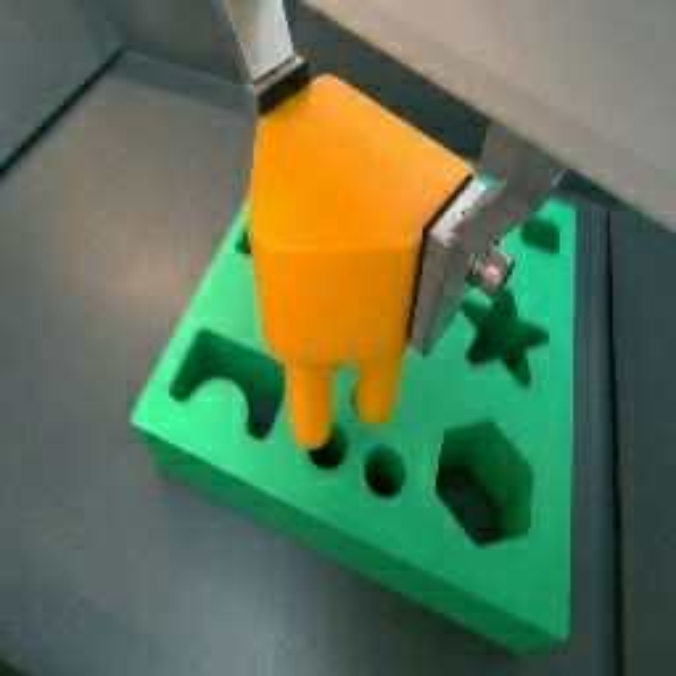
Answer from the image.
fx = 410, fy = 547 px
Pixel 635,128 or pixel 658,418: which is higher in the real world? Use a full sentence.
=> The one that's higher is pixel 635,128.
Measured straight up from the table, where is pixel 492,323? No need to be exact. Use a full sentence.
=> Pixel 492,323 is 22 mm above the table.
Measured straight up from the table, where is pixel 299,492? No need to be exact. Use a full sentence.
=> Relative to the table, the height of pixel 299,492 is 49 mm.
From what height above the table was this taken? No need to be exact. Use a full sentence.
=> The lens's height over the table is 252 mm.
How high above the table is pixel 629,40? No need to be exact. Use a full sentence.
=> Relative to the table, the height of pixel 629,40 is 225 mm.
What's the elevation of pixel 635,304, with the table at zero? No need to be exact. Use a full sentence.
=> Measured up from the table, pixel 635,304 is at 19 mm.
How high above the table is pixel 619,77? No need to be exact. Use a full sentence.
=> Pixel 619,77 is 222 mm above the table.
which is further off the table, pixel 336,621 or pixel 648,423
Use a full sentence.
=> The one that's higher is pixel 648,423.
